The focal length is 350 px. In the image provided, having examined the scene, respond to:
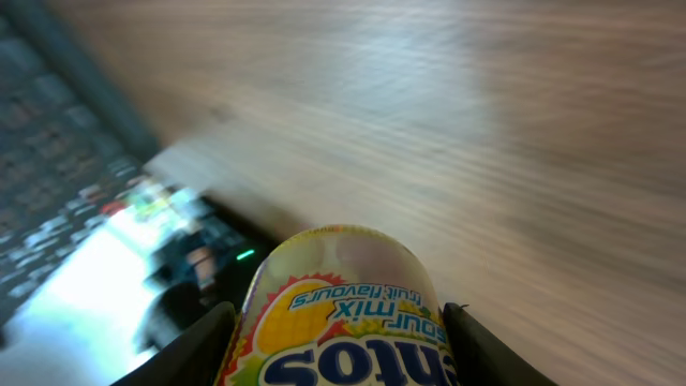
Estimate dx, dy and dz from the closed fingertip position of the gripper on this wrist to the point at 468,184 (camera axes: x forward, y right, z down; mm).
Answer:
(38, 50, -37)

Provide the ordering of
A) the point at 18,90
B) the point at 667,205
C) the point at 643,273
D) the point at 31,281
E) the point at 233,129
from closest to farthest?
the point at 667,205
the point at 643,273
the point at 233,129
the point at 18,90
the point at 31,281

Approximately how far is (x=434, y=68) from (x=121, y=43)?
26.5cm

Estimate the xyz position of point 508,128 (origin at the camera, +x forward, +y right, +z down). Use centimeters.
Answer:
(10.3, 5.0, -1.9)

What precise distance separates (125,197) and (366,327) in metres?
0.46

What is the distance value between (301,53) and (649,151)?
0.12 metres

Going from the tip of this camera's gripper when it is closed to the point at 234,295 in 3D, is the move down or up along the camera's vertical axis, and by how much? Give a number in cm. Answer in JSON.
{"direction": "down", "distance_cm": 7.6}

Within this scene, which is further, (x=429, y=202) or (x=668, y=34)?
(x=429, y=202)

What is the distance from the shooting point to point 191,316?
0.34 metres

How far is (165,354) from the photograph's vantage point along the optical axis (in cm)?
6.5

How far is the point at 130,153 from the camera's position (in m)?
0.42

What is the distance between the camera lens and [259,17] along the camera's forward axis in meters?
0.14

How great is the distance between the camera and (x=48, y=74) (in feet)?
1.09

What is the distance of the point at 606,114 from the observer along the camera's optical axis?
83mm

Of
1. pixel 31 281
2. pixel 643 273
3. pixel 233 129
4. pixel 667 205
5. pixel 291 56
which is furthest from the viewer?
pixel 31 281

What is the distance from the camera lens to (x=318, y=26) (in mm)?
124

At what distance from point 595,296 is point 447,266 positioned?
7.1 centimetres

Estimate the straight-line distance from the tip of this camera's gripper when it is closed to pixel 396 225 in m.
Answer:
0.11

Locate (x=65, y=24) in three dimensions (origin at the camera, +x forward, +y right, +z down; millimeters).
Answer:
(318, -253, -155)

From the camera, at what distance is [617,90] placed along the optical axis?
78 millimetres

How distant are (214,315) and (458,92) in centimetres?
9.2

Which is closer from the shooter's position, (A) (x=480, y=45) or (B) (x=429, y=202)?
(A) (x=480, y=45)

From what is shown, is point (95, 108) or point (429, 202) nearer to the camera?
point (429, 202)

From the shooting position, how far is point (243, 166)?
0.29 m

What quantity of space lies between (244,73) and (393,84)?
3.71 inches

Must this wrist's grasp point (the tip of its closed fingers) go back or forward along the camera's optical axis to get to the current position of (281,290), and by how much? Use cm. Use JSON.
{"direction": "back", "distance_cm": 1.7}

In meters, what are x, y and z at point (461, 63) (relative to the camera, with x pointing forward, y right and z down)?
(0.098, 0.034, -0.036)
